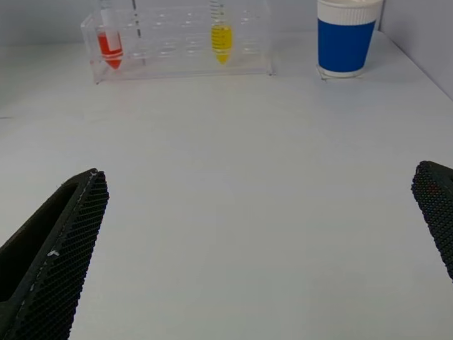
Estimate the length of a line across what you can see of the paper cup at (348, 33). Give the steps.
True size: about 6.4 cm
Edge pixels: (317, 33), (372, 33)
Size in pixels = 372 - 317 = 55 px
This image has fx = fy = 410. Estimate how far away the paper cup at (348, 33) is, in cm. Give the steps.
Distance = focal length * true size / size in pixels = 410 * 6.4 / 55 = 47.7 cm
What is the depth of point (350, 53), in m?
0.491
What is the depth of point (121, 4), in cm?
64.3
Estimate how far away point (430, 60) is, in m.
0.505
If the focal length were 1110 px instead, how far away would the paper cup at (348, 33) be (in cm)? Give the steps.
Distance = focal length * true size / size in pixels = 1110 * 6.4 / 55 = 129.2 cm
